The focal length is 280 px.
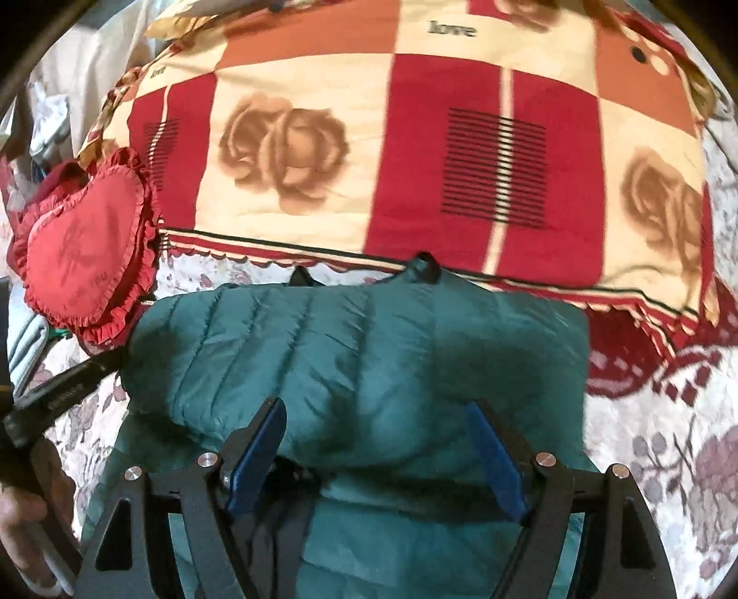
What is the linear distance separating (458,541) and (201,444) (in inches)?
8.10

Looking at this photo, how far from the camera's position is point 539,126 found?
0.737ft

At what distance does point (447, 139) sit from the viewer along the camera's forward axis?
0.848ft

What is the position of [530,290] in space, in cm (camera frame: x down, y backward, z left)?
(-4.2, -28.5, -17.9)

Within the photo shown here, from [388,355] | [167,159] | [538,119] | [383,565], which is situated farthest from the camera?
[167,159]

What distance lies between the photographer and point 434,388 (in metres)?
0.174

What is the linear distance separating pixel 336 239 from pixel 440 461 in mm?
254

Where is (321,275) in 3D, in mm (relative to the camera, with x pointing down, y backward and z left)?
(-62, -337, 61)

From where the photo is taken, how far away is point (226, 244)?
350 mm

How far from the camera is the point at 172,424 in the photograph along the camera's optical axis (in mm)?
205

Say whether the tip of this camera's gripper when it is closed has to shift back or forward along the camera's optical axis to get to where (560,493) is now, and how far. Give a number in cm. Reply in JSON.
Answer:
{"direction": "back", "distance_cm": 7.6}

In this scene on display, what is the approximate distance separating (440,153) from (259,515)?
1.213 feet

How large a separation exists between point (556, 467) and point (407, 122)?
0.336 m

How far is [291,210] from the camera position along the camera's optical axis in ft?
1.043

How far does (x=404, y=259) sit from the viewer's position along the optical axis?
0.307 metres

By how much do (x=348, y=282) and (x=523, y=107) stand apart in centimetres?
30.9

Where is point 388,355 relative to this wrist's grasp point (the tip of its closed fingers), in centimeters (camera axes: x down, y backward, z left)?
(-1.7, -6.2, -1.0)

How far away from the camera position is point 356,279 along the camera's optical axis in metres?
0.333

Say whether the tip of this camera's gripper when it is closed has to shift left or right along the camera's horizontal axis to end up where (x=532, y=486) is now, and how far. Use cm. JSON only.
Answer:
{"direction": "right", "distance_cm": 4.4}

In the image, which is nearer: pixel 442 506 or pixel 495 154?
pixel 442 506

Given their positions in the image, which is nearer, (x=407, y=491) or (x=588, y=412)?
(x=407, y=491)

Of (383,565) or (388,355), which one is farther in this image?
(388,355)

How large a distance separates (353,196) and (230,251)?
18.8 centimetres

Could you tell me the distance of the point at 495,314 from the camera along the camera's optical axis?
7.88 inches

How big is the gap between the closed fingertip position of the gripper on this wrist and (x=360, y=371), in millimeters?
60

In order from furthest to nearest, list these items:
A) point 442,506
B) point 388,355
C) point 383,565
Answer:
1. point 388,355
2. point 442,506
3. point 383,565

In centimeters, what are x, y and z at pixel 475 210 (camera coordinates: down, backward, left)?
(-12.6, -27.5, -11.2)
